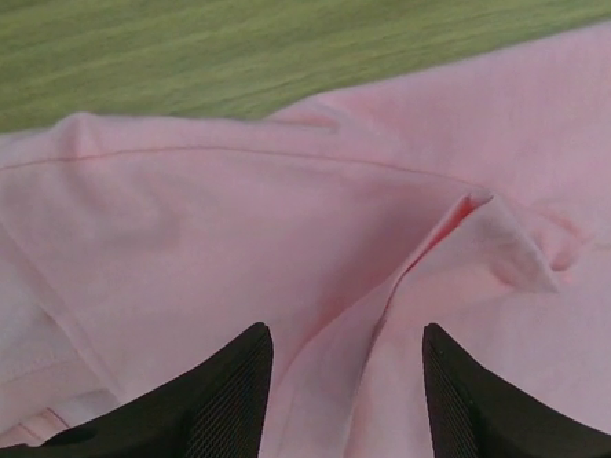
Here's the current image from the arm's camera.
Give the distance from the end effector fingertips to the pink cloth at pixel column 578, row 198. Use metres.
Answer:
0.106 meters
